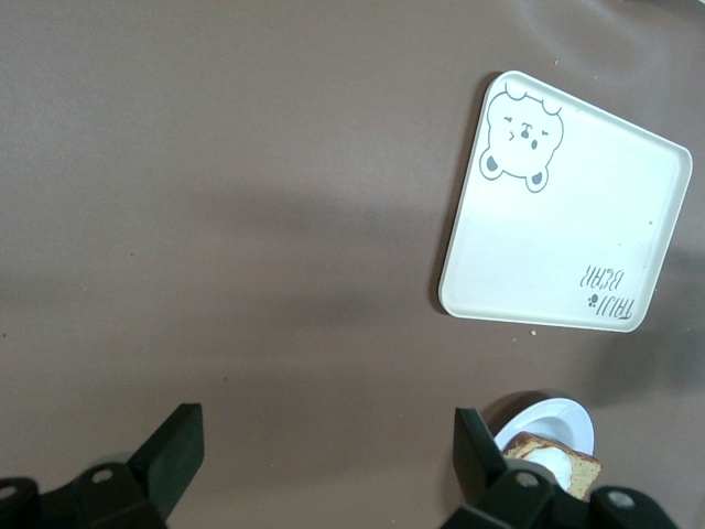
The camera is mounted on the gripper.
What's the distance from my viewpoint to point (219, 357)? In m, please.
Relative to the camera, point (219, 357) sits at a depth of 0.386 meters.
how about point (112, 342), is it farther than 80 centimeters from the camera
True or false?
False
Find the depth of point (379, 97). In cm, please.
The distance from the camera to point (379, 97) is 39.4 centimeters.
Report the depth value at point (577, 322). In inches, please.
Looking through the camera, point (577, 322) is about 22.7 inches away.
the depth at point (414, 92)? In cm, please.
From the viewpoint of this photo, point (414, 92) is 40.8 centimeters away.
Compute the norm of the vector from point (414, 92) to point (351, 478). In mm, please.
The 3D distance between point (414, 92) and point (351, 478) comes to 417 millimeters.
